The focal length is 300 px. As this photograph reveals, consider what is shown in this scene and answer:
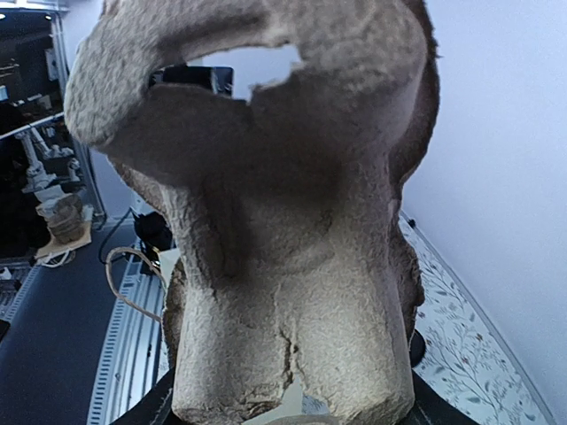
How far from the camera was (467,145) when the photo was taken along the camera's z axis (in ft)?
2.05

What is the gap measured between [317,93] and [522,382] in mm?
697

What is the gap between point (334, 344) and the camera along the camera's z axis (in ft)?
0.21

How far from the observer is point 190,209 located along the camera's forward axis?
0.07 meters

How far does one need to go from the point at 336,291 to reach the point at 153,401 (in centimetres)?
5.4

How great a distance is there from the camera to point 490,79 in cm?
50.2

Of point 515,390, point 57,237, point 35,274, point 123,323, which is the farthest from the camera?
point 57,237

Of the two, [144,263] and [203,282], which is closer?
[203,282]

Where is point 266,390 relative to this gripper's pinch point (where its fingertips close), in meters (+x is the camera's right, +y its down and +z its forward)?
(-0.006, -0.009, -0.029)

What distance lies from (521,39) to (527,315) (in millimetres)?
548

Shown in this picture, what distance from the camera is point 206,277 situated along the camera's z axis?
71 millimetres

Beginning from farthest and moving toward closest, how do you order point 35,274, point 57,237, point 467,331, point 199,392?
point 57,237, point 35,274, point 467,331, point 199,392

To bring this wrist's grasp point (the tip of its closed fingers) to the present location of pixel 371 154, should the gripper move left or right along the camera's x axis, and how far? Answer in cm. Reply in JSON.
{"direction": "right", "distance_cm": 1.8}

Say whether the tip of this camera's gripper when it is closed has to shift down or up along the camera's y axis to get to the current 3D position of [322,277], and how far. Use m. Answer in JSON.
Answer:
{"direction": "up", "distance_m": 0.036}

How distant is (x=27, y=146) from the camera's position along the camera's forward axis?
1.07 m

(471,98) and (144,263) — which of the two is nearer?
(471,98)

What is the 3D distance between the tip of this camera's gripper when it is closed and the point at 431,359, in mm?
553

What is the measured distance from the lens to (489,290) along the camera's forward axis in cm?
57.6

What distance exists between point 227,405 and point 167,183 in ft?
0.18

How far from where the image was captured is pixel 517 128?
45.8 centimetres

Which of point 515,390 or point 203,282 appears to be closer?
point 203,282

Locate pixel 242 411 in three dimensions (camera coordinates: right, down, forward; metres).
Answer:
(-0.010, 0.049, 0.062)

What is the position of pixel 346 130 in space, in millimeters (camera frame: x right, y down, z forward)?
(12, -16, 58)

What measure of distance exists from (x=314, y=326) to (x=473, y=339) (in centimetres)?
65.1

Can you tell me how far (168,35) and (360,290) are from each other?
0.227 feet

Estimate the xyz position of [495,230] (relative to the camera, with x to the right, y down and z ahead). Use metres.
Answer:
(0.467, 0.045, 0.557)

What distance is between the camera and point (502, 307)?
0.53 meters
